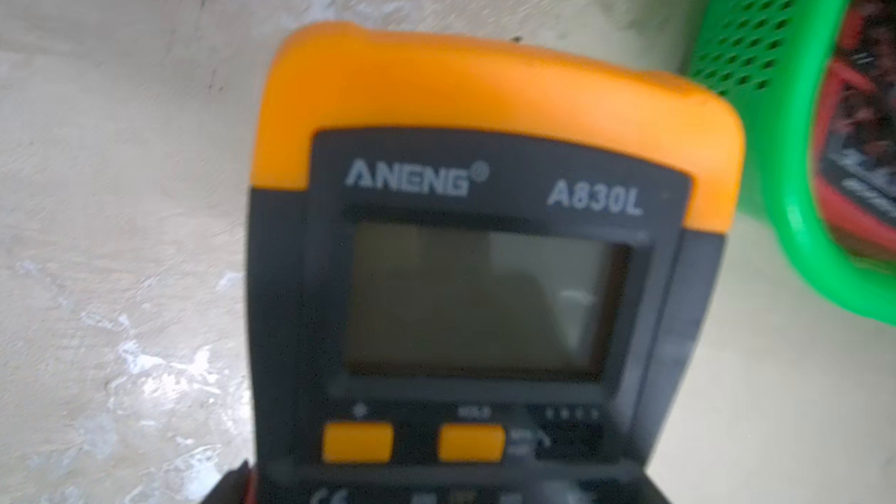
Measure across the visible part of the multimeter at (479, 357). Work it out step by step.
Real size: about 6.2 cm
Endpoints: (248, 329), (678, 382)
Size in the image = sqrt((678 - 248)^2 + (382 - 329)^2) = 433 px
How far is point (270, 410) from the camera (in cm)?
6.5
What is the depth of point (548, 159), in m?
0.060
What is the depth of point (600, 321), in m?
0.069
